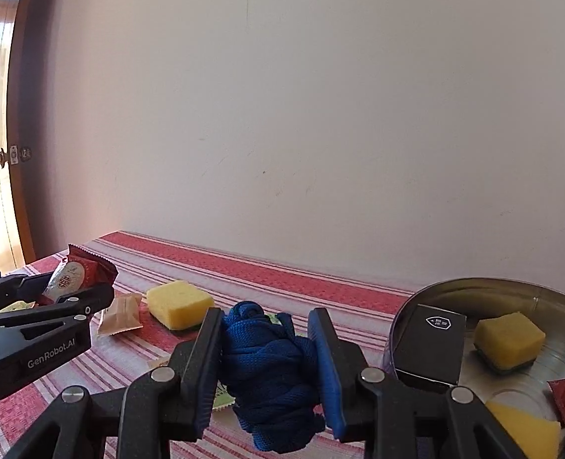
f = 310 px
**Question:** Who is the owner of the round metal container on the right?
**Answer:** The photo does not show who owns the round metal container, so I cannot tell.

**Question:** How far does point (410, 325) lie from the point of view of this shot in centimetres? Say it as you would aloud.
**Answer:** Twenty-one centimetres

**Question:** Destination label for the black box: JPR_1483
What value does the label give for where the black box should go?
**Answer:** The label gives the destination as JPR_1483.

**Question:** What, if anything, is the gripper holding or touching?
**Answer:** The gripper has a dark blue bundle of yarn-like material between its fingers.

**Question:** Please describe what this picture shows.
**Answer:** A black gripper with a dark blue yarn-like bundle between its fingers is positioned over a surface covered with red and white striped cloth, with a yellow sponge and packets nearby, a round metal container holding a black box and yellow sponges on the right, and a plain pale wall behind.

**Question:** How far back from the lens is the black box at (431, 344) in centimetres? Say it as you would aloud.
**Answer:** Eighteen centimetres

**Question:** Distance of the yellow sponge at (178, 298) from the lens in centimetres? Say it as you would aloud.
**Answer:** Twenty-nine centimetres

